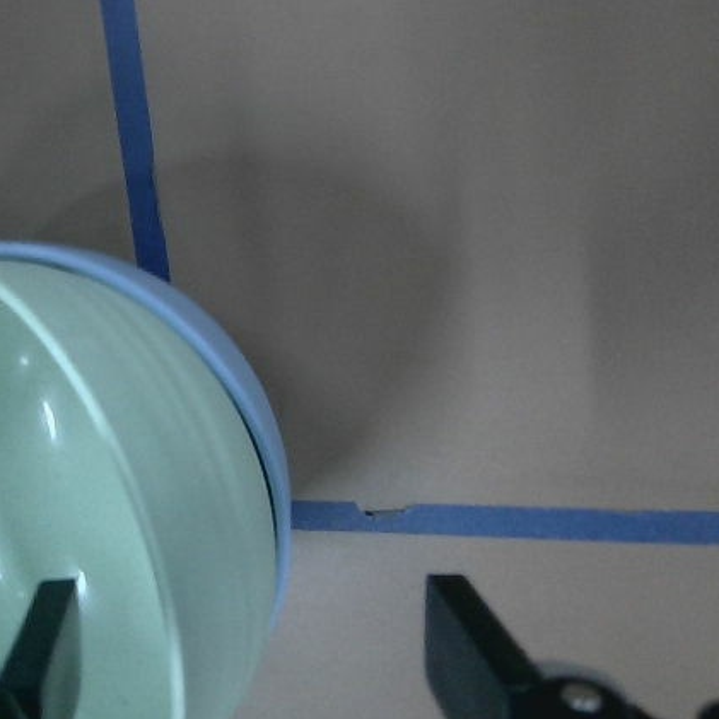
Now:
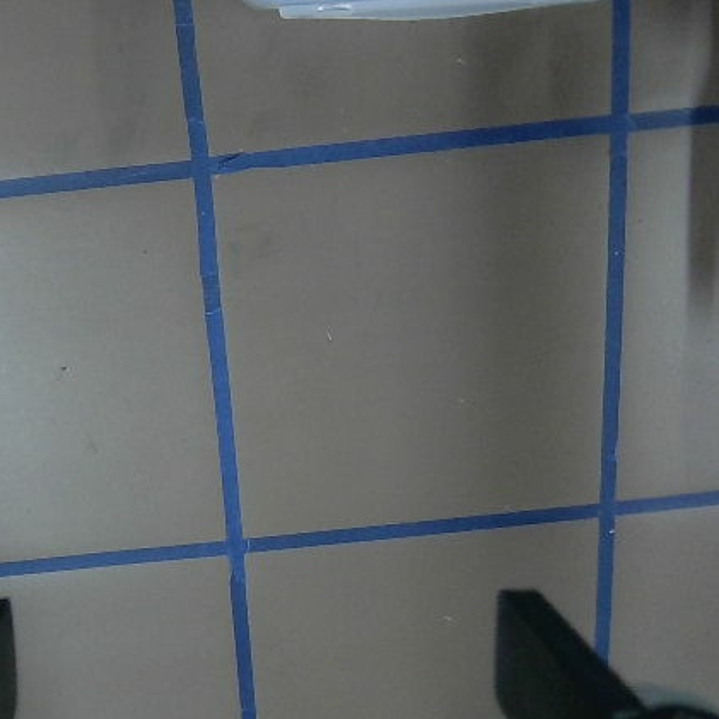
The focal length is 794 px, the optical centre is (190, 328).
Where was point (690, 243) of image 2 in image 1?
out of view
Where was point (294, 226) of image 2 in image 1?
out of view
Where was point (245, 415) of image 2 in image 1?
out of view
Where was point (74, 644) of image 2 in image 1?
out of view
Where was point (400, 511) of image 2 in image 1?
out of view
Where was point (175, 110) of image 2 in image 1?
out of view
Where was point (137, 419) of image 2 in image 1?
out of view
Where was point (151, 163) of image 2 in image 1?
out of view
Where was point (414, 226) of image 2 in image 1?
out of view
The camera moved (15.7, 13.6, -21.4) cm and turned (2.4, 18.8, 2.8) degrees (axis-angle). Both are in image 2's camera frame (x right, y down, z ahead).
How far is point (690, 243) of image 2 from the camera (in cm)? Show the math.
Match in image 1: out of view, so can't triangulate
Estimated depth ≈ 46.5 cm
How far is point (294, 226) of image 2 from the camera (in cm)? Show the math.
Match in image 1: out of view, so can't triangulate
Estimated depth ≈ 45.7 cm
